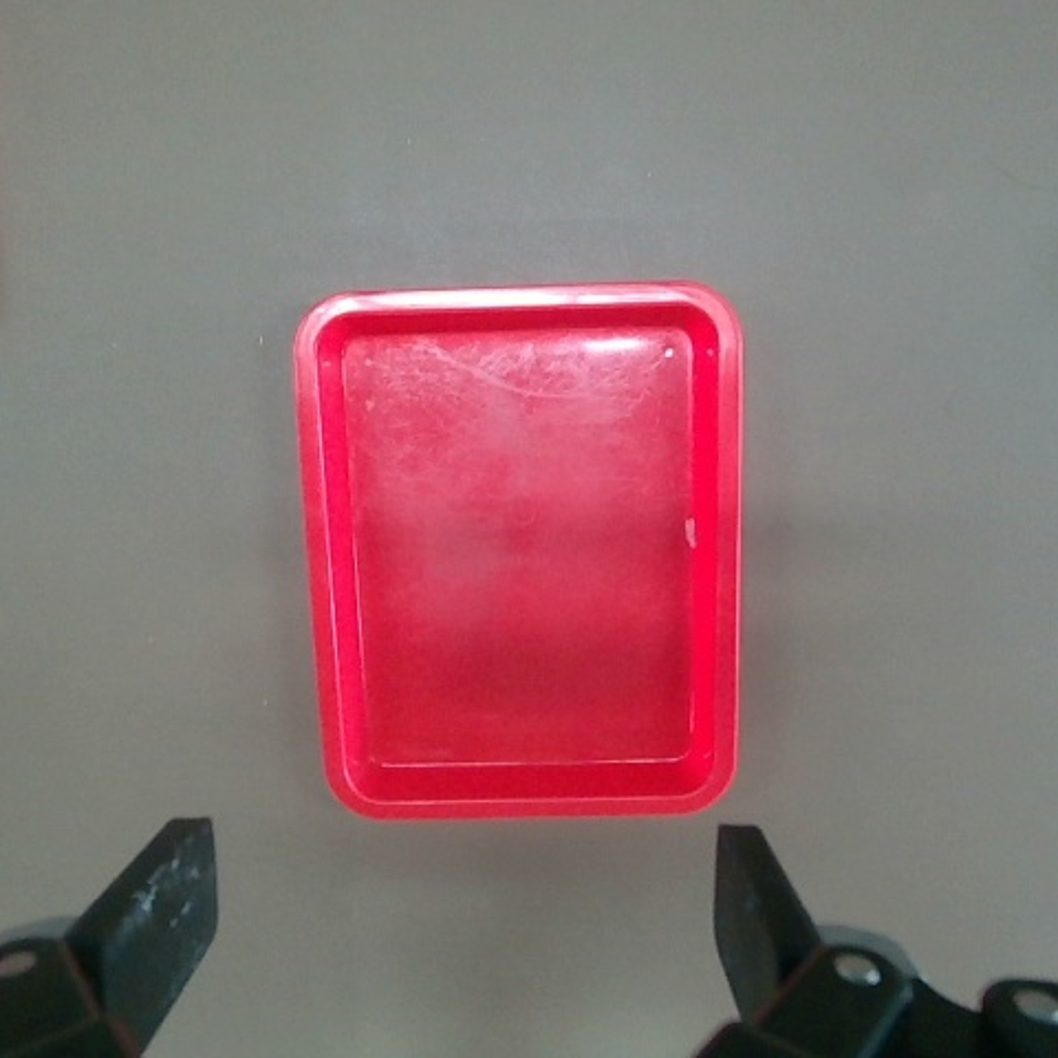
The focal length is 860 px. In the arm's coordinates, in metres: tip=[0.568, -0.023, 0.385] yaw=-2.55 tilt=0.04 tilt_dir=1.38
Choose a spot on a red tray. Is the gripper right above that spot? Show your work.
Red tray: at (521, 452)
Going straight down, the gripper lands at: (525, 535)
Error right in the picture ≈ -0.002 m
Error up in the picture ≈ 0.053 m
Picture right, in the arm's axes = (cos(yaw), sin(yaw)) = (cos(-2.55), sin(-2.55)) = (-0.830, -0.558)
Picture up, in the arm's axes = (-sin(yaw), cos(yaw)) = (0.558, -0.830)
Move = error right * picture right + error up * picture up = -0.002 * (-0.830, -0.558) + 0.053 * (0.558, -0.830) = (0.031, -0.043) m
Goal = tip + move = (0.568, -0.023) + (0.031, -0.043) = (0.599, -0.066) m
Distance to move = sqrt(0.031^2 + (-0.043)^2) = 0.053 m
Lined up (within 0.02 m)? 0.053 >= 0.02, so no
